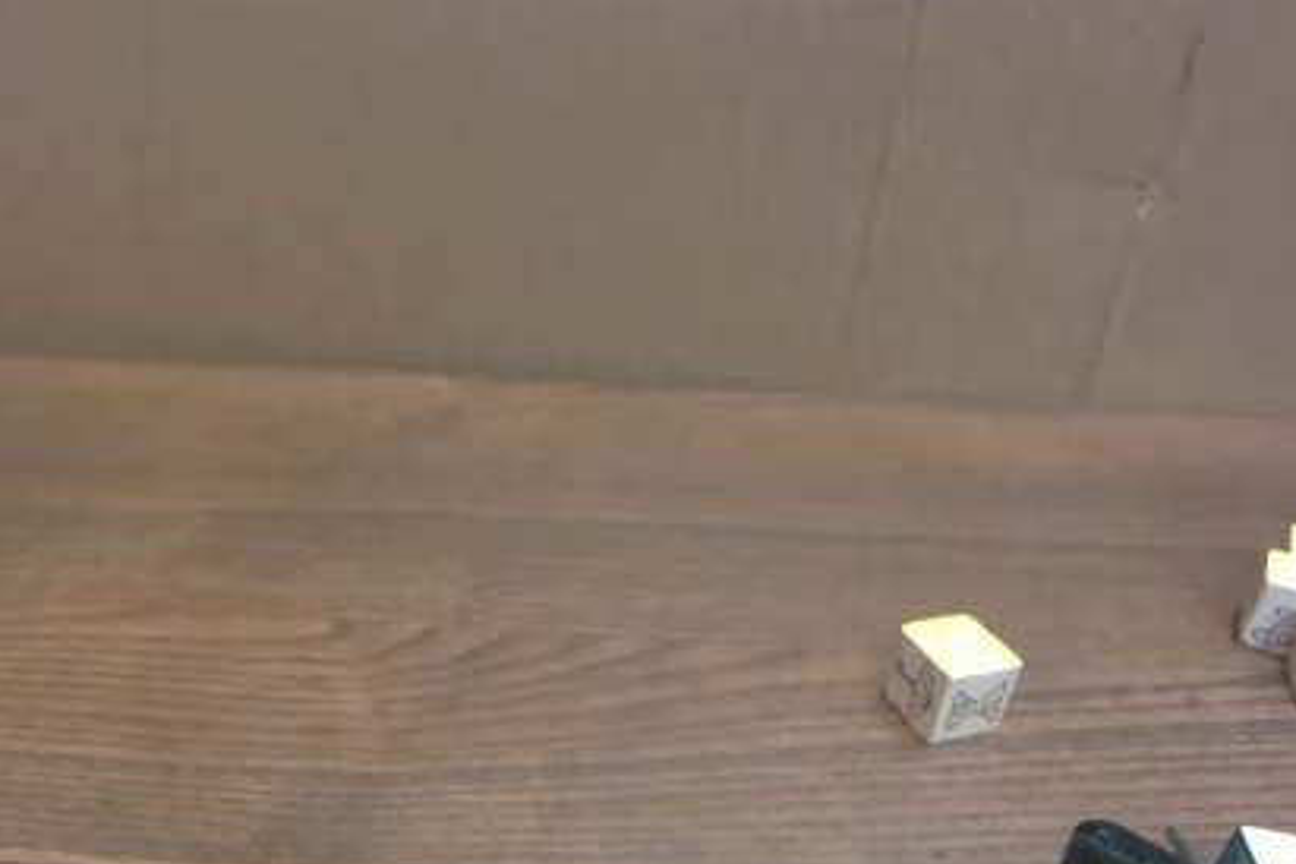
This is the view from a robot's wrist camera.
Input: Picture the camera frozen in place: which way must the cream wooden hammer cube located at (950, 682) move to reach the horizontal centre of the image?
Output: left
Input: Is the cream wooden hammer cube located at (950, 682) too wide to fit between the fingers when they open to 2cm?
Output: yes
